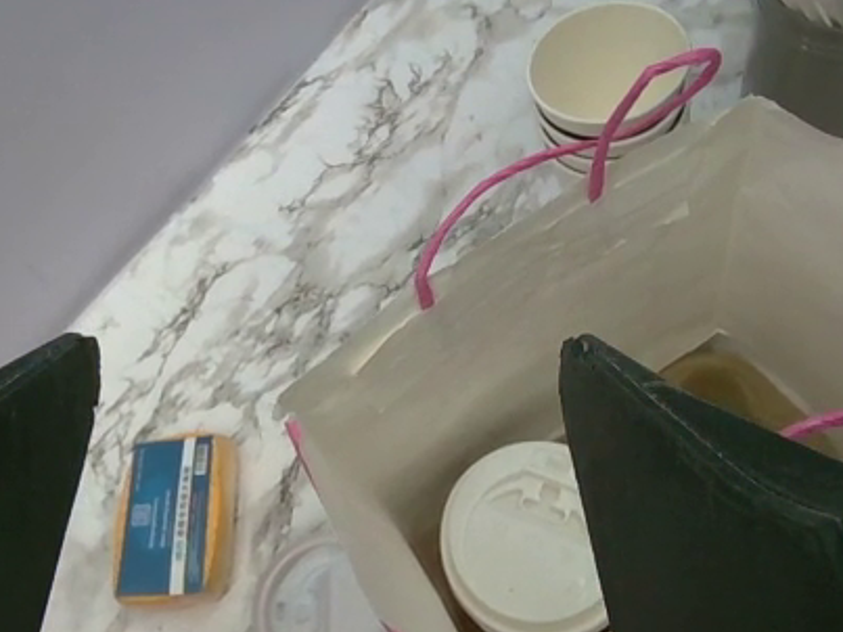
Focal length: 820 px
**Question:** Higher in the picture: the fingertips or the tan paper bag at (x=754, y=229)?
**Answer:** the tan paper bag at (x=754, y=229)

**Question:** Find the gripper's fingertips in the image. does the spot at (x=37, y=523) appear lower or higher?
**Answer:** lower

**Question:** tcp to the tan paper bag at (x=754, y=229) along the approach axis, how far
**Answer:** 0.153 metres

